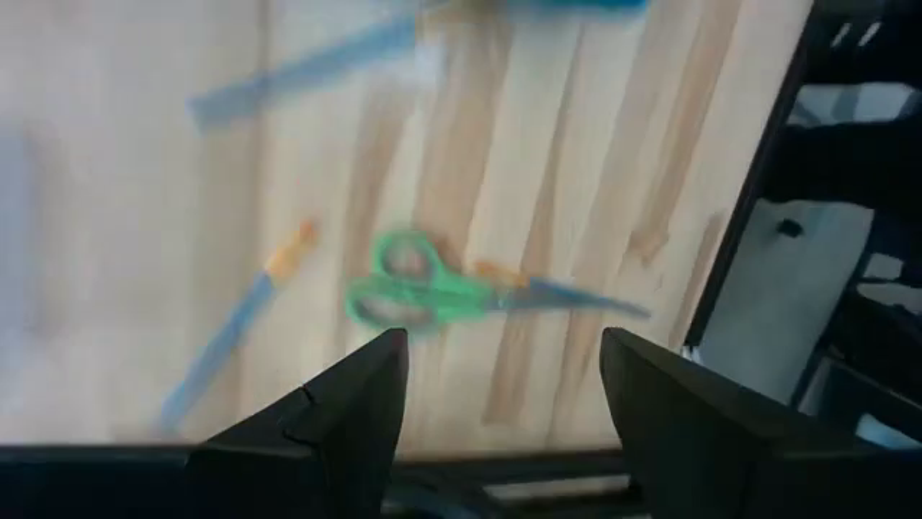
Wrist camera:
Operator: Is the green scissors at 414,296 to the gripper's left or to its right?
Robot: Left.
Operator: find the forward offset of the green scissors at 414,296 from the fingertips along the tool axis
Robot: 20.3 centimeters.
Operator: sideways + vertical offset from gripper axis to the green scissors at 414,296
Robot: 4.6 centimeters to the left and 7.8 centimeters down.
